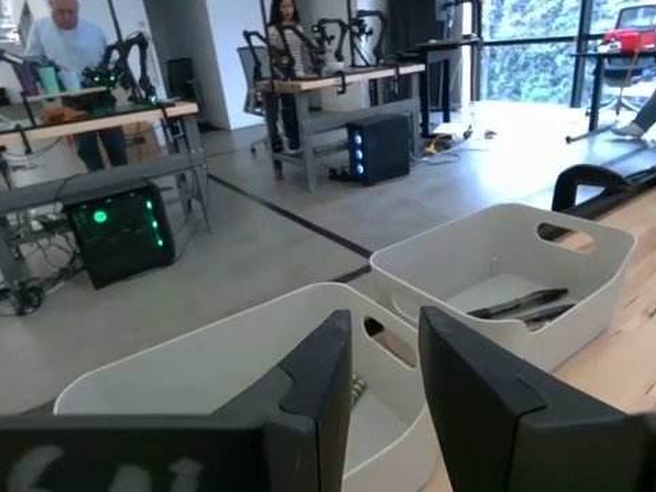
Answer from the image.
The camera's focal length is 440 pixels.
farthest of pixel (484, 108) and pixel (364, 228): Pixel (484, 108).
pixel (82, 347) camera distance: 1.95 metres.
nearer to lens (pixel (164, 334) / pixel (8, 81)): Pixel (164, 334).
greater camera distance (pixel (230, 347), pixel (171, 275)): Pixel (171, 275).
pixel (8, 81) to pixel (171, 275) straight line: 1.43 metres.
